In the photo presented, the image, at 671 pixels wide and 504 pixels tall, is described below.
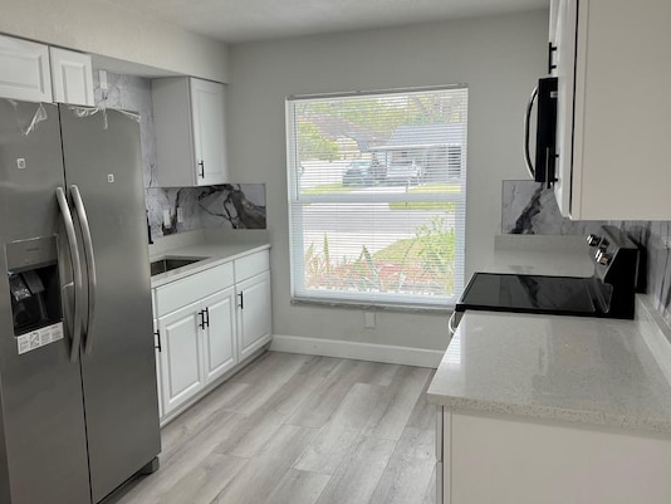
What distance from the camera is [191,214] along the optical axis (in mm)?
4411

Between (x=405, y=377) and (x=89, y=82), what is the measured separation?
2659 millimetres

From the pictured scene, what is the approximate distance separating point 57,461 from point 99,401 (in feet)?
0.94

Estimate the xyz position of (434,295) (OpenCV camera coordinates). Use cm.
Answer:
(69, 31, 410)

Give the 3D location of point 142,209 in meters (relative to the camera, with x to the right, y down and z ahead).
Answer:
(-0.87, -0.19, 2.57)

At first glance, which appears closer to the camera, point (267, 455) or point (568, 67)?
point (568, 67)

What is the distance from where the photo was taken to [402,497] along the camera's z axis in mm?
2567

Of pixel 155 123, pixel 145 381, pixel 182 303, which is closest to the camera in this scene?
pixel 145 381

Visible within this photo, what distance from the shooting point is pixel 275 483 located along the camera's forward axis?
268cm

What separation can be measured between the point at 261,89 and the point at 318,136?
0.55 meters

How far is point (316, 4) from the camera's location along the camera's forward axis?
10.5ft

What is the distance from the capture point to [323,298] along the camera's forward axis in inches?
172

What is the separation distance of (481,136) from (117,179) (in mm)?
2339

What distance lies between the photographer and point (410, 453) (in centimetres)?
295

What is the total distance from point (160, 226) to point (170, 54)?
46.6 inches

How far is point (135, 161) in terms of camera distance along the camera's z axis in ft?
8.31

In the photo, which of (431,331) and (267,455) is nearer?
(267,455)

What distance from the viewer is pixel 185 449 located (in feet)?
9.83

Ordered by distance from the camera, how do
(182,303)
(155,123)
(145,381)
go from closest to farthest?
(145,381), (182,303), (155,123)

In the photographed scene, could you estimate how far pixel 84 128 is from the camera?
7.42 feet

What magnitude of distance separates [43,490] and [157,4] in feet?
7.87

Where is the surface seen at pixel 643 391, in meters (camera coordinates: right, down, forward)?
(0.79, 0.36, 1.52)

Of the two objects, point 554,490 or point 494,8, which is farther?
point 494,8
